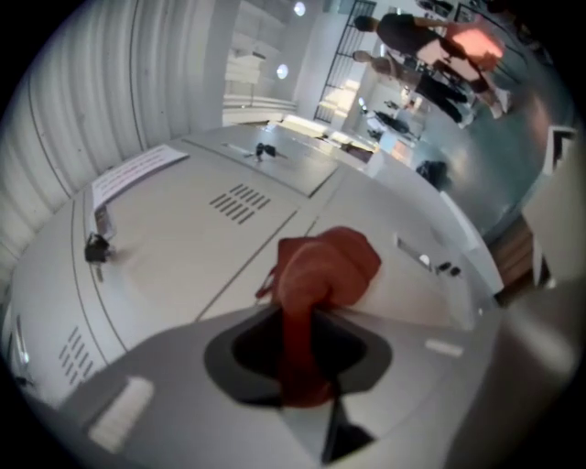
Of the surface at (382,142) and the surface at (271,254), the more distant from the viewpoint is the surface at (382,142).
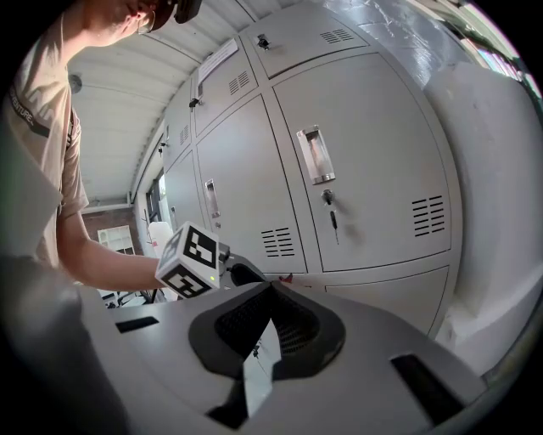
Of the surface at (299,304) and the surface at (170,296), the more distant from the viewpoint is the surface at (170,296).
